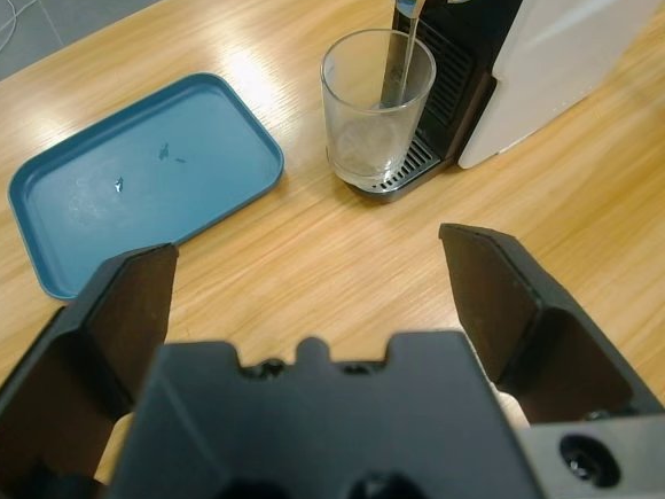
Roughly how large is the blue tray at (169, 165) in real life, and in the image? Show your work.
True size ~ 24.0 cm
Opposite edges: (25, 241), (257, 121)
Size in the image = sqrt((257 - 25)**2 + (241 - 121)**2) = 261 px
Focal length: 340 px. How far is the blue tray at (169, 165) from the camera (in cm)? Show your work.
Distance from the camera = focal length * true size / size in the image = 340 * 24.0 / 261 = 31.3 cm
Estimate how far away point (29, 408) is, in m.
0.061
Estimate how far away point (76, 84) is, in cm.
38.5
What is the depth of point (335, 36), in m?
0.384
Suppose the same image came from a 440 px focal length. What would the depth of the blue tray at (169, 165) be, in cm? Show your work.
Distance from the camera = focal length * true size / size in the image = 440 * 24.0 / 261 = 40.5 cm
